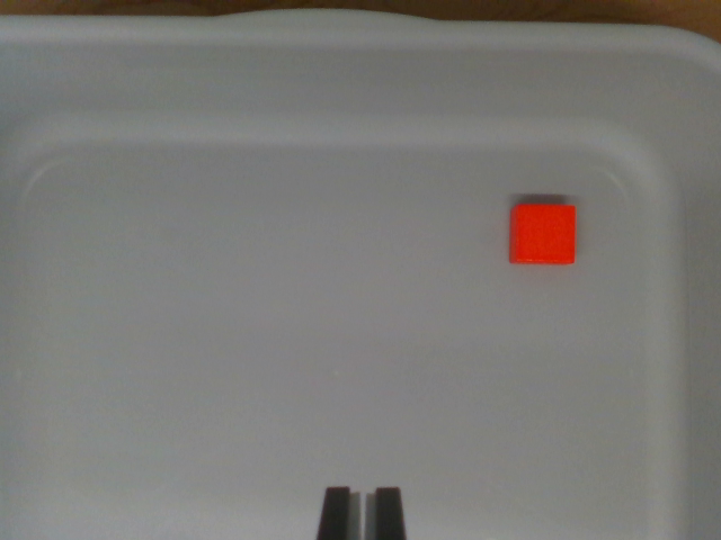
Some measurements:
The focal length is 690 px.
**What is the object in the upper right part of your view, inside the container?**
A red block

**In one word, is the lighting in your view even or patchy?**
Even

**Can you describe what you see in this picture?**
A red block sits in a grey plastic tray on a brown wooden surface, with the dark tips of my gripper showing at the bottom edge.

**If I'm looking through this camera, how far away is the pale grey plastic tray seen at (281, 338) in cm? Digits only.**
53.0

